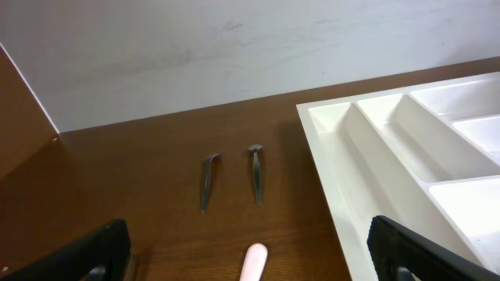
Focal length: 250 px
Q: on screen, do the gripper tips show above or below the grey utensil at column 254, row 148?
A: below
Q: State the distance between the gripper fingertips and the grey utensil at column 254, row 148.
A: 33.6 cm
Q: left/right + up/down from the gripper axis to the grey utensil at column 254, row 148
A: 0.5 cm to the right, 12.9 cm down
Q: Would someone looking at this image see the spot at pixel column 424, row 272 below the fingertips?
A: yes
